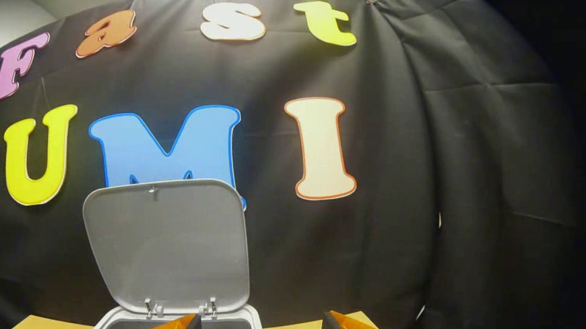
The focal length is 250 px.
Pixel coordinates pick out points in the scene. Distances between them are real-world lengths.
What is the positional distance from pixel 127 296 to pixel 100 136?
416 mm

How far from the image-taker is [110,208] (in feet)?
0.677

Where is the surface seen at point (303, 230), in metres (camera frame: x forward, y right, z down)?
(0.585, 0.028, 0.182)

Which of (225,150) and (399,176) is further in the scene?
(399,176)

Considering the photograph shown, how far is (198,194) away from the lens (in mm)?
236

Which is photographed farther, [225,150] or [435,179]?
[435,179]

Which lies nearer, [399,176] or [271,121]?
[271,121]

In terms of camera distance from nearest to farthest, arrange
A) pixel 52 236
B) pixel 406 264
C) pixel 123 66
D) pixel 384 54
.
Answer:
1. pixel 52 236
2. pixel 123 66
3. pixel 406 264
4. pixel 384 54

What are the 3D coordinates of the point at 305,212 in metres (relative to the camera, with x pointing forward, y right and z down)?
(0.591, 0.031, 0.130)

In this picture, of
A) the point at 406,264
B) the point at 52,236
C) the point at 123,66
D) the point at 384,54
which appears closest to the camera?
the point at 52,236

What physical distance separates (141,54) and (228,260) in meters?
0.638

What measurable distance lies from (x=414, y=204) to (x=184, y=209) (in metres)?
0.654

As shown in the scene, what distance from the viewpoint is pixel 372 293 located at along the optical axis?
2.061 feet

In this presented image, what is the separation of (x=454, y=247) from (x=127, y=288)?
2.620 feet

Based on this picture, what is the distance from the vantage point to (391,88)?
0.713 metres

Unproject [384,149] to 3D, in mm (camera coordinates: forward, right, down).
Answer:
(680, 262, -59)

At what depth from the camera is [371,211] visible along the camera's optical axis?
0.653 m

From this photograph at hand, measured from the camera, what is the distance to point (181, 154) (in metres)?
0.498

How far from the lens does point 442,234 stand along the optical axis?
0.638 metres

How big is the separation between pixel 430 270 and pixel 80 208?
101.8 centimetres

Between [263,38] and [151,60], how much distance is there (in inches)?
12.37

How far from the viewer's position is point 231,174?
0.537m

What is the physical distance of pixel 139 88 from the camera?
50.0 cm
